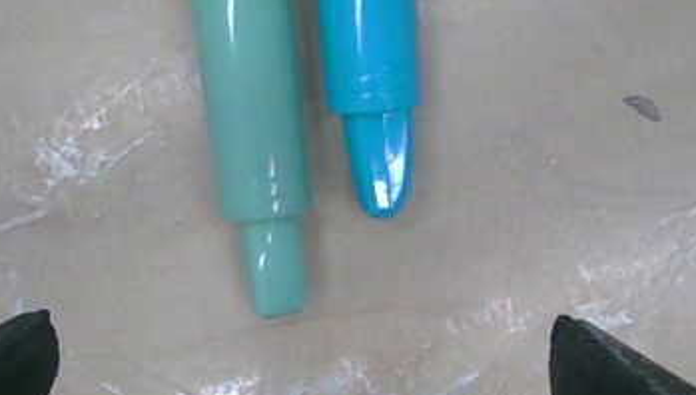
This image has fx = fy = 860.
[request] Depth of the spot at (222, 260) from the viewer? Give it in centimeters.
[reply] 31.0 centimetres
[request] Is the spot at (401, 336) out past 20 centimetres from the camera? Reply YES or NO.
[reply] YES
[request] Estimate the camera's range to the spot at (633, 122). Give it in centimeters.
[reply] 30.2 centimetres
[request] Please tell me the depth of the spot at (629, 324) as seen from the camera. Give it in centimeters.
[reply] 31.2 centimetres
[request] How much distance separates the camera from the spot at (236, 186)? Give it in centimeters.
[reply] 27.8 centimetres
[request] Estimate the distance that separates the spot at (629, 324) and the spot at (633, 122). Give it in centimeters.
[reply] 7.3 centimetres
[request] distance camera the spot at (190, 106)
Give it in centimeters.
[reply] 30.2 centimetres
